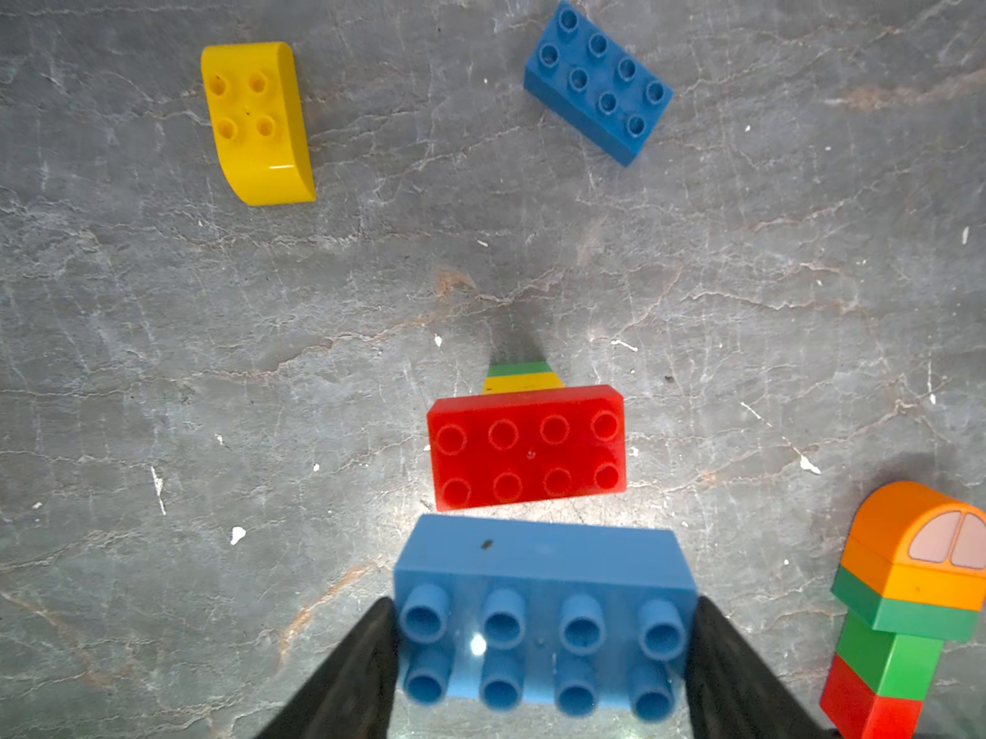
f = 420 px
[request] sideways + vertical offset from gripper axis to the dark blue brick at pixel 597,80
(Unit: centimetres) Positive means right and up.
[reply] (2.6, 11.6)
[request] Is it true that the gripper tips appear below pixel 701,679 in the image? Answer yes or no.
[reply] No
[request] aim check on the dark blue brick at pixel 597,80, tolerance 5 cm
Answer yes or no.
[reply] No
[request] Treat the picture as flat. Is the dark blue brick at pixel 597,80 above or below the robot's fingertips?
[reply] Above
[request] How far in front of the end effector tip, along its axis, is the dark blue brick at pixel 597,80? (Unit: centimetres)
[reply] 16.5
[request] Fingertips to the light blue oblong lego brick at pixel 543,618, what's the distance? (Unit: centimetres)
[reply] 1.0
